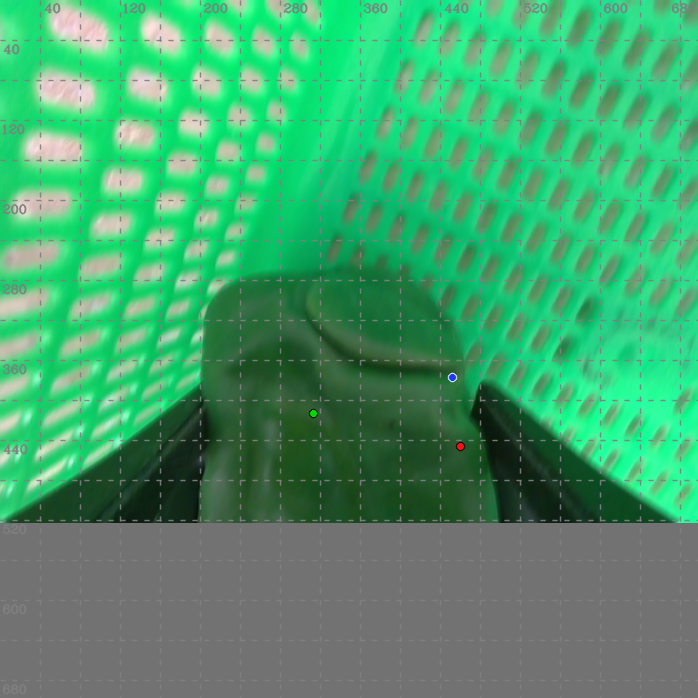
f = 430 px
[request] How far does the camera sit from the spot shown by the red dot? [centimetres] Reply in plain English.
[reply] The spot shown by the red dot sits about 7.7 cm away.
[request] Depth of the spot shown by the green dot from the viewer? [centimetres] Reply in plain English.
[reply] It's roughly 7.8 cm from the lens.
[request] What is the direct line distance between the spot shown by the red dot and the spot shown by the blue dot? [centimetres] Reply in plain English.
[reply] About 1.2 cm.
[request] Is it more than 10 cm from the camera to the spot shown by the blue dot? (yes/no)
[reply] no
